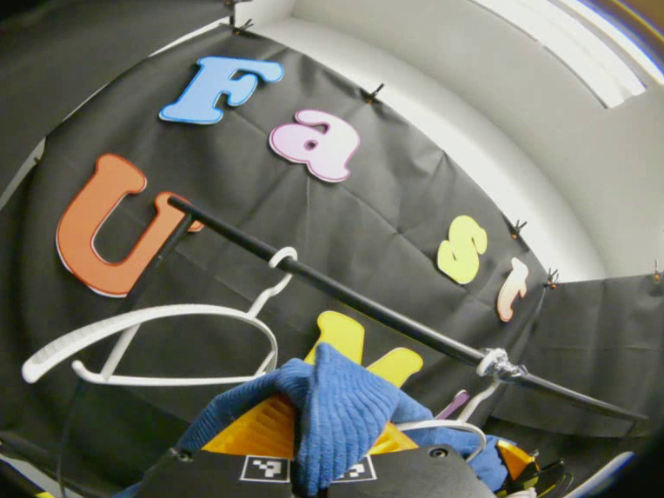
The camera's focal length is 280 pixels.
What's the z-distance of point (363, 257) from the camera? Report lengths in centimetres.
approx. 65.1 cm
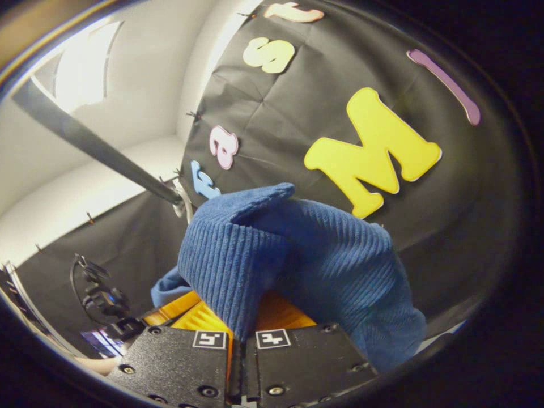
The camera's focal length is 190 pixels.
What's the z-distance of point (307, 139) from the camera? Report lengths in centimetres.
approx. 55.6 cm
